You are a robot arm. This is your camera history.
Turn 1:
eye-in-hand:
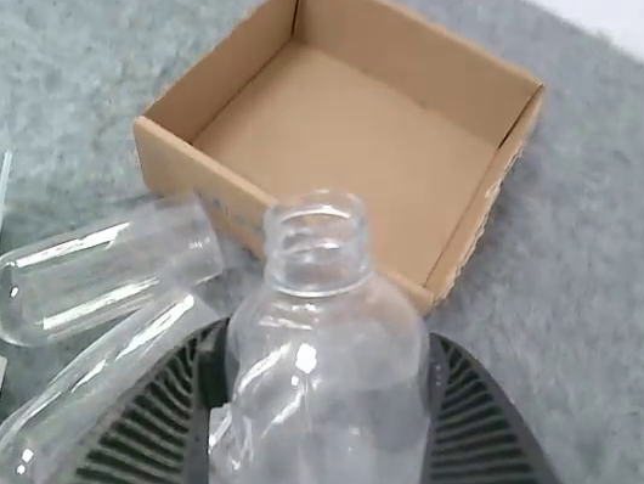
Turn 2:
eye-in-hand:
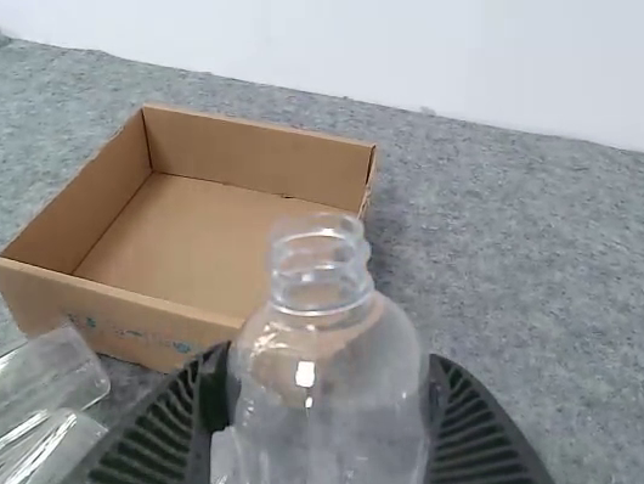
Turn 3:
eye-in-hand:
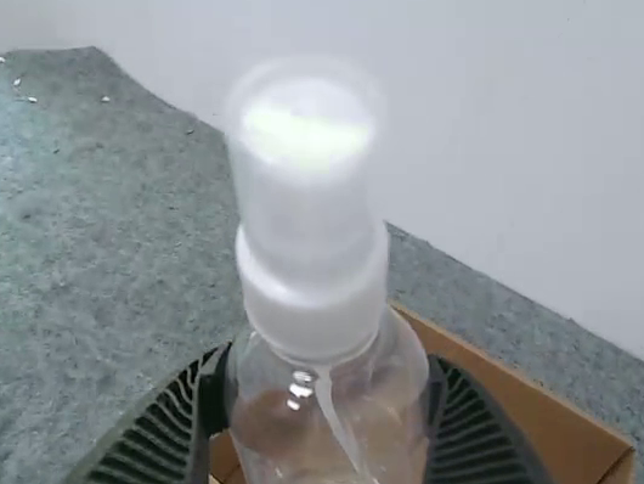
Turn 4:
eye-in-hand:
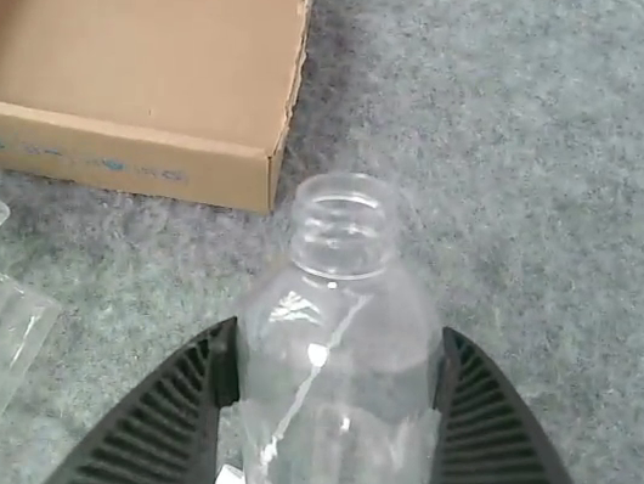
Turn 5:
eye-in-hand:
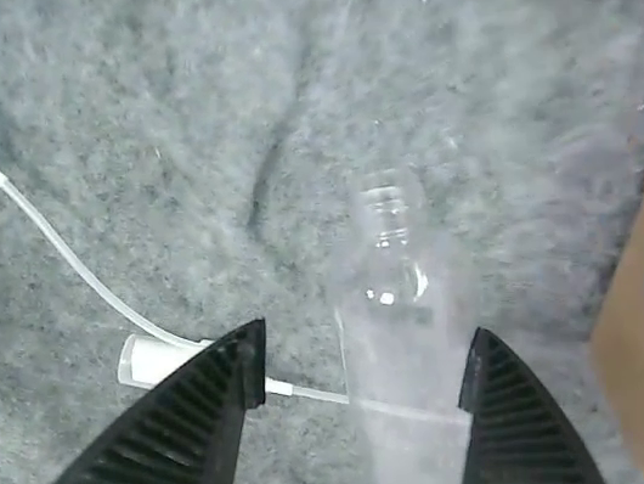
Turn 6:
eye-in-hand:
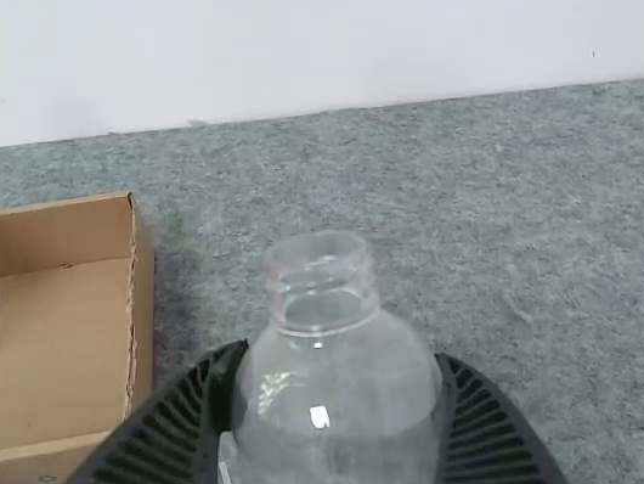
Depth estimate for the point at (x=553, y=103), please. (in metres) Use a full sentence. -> The point at (x=553, y=103) is at a depth of 0.480 m.
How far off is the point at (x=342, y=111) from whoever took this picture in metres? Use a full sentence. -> The camera is separated from the point at (x=342, y=111) by 0.480 m.
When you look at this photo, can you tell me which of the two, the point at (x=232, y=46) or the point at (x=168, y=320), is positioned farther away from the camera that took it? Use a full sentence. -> Depth comparison of the point at (x=232, y=46) and the point at (x=168, y=320): the farther is the point at (x=232, y=46).
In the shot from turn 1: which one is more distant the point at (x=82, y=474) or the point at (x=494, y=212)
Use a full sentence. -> Of the point at (x=82, y=474) and the point at (x=494, y=212), the one with the larger depth is the point at (x=494, y=212).
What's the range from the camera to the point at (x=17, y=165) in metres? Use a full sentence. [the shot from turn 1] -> Measured from the camera, the point at (x=17, y=165) is 0.301 m away.
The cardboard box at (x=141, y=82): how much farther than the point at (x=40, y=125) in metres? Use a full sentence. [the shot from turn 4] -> Relative to the camera, the cardboard box at (x=141, y=82) is deeper than the point at (x=40, y=125) by 0.069 m.
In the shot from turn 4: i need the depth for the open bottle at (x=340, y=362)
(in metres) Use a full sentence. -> The image puts the open bottle at (x=340, y=362) at a depth of 0.122 m.
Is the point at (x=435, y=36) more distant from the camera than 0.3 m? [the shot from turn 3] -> Yes.
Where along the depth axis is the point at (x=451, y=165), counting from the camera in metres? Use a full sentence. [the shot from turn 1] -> The distance from the camera to the point at (x=451, y=165) comes out to 0.359 m.
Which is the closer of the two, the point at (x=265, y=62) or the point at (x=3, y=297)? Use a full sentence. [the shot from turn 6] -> Between the point at (x=265, y=62) and the point at (x=3, y=297), the lens is nearest to the point at (x=3, y=297).
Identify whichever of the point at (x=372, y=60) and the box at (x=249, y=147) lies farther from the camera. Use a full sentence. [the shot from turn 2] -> Between the point at (x=372, y=60) and the box at (x=249, y=147), the greater distance from the camera belongs to the point at (x=372, y=60).
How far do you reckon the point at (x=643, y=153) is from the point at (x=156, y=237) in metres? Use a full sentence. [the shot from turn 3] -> Measured point to point, the point at (x=643, y=153) and the point at (x=156, y=237) are 0.348 m apart.
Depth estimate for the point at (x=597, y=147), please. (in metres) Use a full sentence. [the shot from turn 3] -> The point at (x=597, y=147) sits 0.390 m from the camera.
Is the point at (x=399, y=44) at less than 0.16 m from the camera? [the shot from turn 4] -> No.
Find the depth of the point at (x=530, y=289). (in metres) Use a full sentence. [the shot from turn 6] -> The distance from the camera to the point at (x=530, y=289) comes out to 0.346 m.
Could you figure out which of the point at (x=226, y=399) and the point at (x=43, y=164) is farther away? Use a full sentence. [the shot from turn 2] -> Of the point at (x=226, y=399) and the point at (x=43, y=164), the one sitting further away is the point at (x=43, y=164).
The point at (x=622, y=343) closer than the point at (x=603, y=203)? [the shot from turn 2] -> Yes.
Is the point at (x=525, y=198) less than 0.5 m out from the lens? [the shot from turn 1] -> Yes.
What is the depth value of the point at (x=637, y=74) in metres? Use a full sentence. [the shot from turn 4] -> The point at (x=637, y=74) has a depth from the camera of 0.283 m.
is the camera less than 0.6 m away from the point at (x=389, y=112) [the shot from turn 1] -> Yes.
